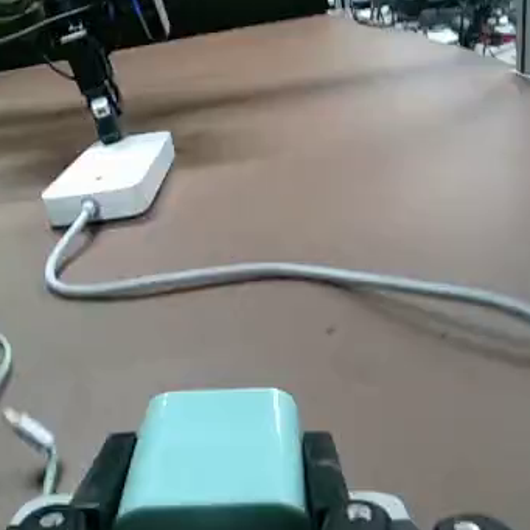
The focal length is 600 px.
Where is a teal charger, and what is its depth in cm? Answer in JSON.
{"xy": [215, 493], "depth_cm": 12.2}
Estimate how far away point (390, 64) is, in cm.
94.2
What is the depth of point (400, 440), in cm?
23.6
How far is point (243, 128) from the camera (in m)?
0.713
